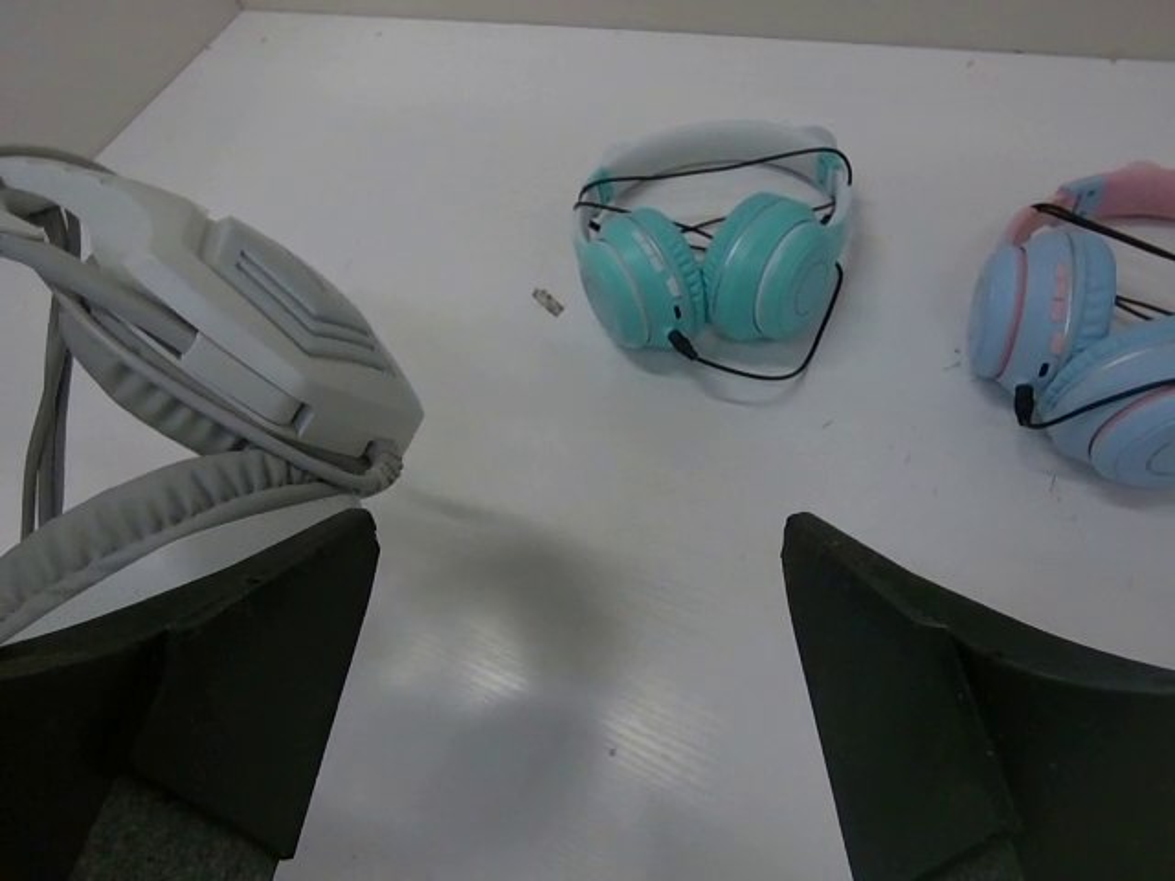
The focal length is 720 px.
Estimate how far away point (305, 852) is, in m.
0.34
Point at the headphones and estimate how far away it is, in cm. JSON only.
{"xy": [1091, 386], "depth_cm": 32.4}
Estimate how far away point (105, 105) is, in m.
0.71
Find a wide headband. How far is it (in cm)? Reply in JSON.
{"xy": [1135, 191], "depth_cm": 42.1}
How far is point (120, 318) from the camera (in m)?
0.19
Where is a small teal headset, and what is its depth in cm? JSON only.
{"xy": [764, 279], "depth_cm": 38.7}
